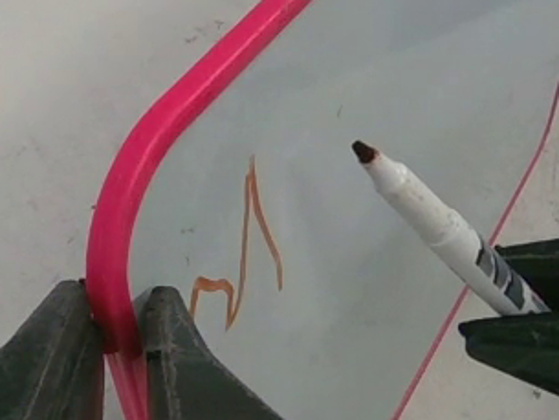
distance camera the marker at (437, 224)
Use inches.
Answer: 6.9
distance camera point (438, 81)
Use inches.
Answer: 10.3
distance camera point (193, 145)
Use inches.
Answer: 5.5
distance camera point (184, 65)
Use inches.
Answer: 19.8
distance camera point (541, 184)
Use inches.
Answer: 23.2
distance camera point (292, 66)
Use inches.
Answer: 6.5
